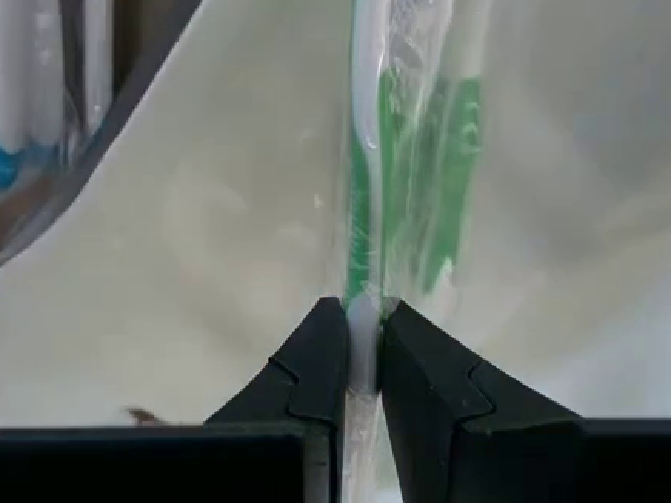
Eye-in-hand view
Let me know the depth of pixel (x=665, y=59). roughly 148mm
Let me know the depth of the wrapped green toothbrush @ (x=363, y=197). roughly 109mm
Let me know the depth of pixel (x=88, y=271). roughly 168mm
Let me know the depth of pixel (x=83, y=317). roughly 169mm
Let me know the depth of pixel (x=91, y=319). roughly 172mm
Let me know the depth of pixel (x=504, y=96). roughly 152mm
